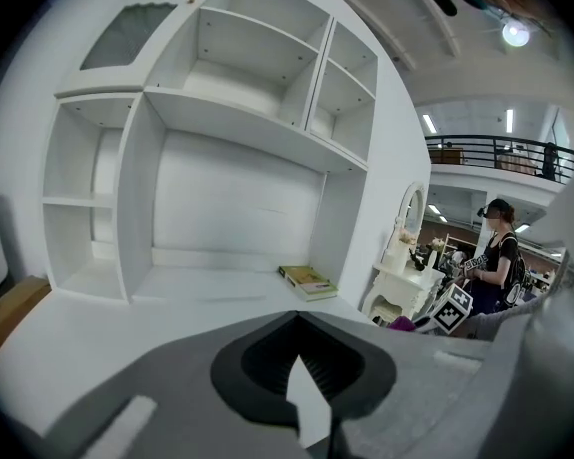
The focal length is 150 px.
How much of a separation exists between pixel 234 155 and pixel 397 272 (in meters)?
1.294

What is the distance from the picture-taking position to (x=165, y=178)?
44.7 centimetres

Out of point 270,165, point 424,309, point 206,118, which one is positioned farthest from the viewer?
point 424,309

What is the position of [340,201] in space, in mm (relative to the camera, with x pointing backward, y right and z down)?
(-613, 226, -120)

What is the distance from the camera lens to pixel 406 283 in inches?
34.48

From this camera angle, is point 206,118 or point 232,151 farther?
point 232,151

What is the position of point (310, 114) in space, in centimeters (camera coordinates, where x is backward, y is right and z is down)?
(-36.4, 6.1, -32.2)

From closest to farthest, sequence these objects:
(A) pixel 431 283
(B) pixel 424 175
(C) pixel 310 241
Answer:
1. (C) pixel 310 241
2. (A) pixel 431 283
3. (B) pixel 424 175

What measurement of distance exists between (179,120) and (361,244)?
1136mm

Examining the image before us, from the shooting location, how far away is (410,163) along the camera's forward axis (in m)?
1.098

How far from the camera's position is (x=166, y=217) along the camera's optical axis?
47.6 centimetres

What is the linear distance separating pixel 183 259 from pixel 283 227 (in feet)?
1.428

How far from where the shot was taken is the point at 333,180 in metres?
0.662

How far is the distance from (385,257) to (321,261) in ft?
2.767

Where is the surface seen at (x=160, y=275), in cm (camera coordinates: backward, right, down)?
(-41.6, -42.7, 14.9)

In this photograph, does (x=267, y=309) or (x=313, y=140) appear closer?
(x=313, y=140)

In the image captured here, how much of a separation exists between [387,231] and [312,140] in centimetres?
109.8

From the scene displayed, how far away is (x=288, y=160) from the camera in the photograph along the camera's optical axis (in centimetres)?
62.7

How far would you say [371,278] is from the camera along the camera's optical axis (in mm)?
1181

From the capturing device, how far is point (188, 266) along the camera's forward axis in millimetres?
520

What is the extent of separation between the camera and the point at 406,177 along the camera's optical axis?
110.6 centimetres

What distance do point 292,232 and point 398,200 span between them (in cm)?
104.5

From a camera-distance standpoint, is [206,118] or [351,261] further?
[351,261]
